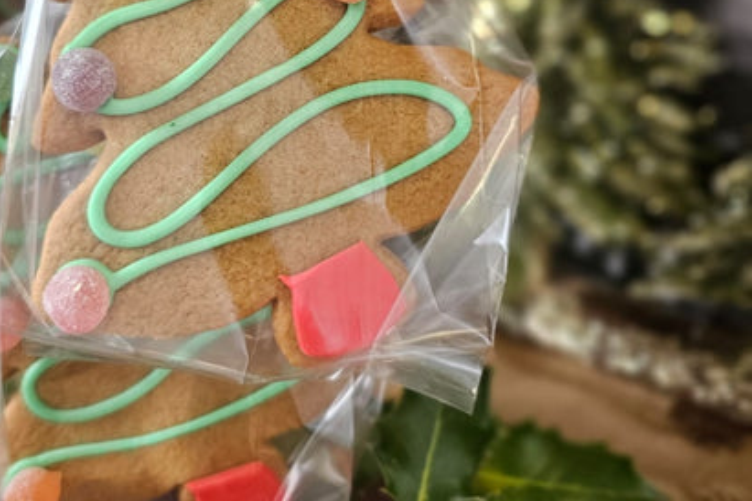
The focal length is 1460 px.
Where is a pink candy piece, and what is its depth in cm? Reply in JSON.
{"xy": [343, 302], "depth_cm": 35.7}
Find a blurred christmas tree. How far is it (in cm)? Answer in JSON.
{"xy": [599, 83], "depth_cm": 59.9}
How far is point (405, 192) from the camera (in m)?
0.363
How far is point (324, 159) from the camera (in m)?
0.357
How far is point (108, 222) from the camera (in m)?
0.352
